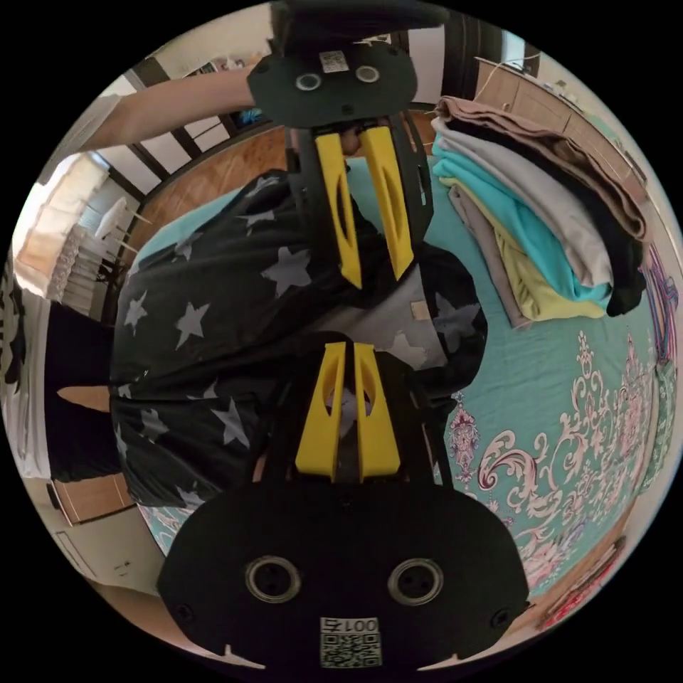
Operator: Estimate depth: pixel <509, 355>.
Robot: About 23.3 cm
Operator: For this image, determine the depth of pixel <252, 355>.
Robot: About 24.9 cm
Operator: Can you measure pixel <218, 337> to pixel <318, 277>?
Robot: About 17.4 cm
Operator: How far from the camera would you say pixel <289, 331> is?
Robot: About 25.5 cm
